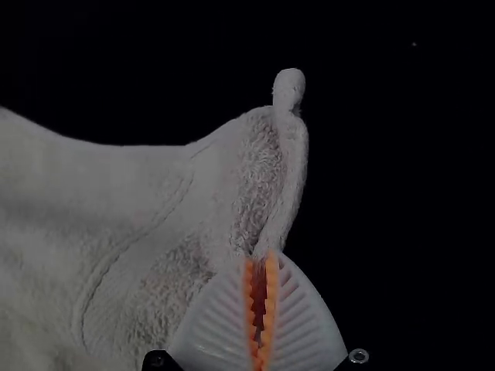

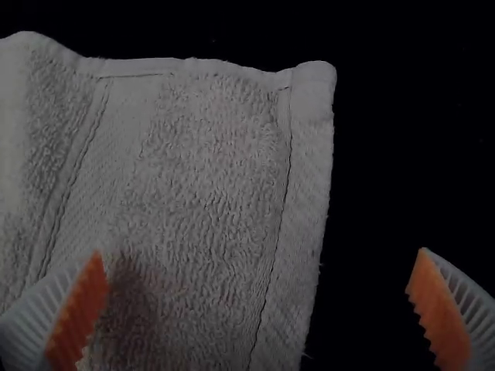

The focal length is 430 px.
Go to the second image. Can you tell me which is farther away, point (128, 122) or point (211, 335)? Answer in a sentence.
The more distant is point (128, 122).
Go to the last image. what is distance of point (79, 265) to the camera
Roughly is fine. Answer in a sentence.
Its depth is about 109 mm.
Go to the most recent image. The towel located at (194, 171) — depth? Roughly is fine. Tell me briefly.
Somewhere near 129 mm.
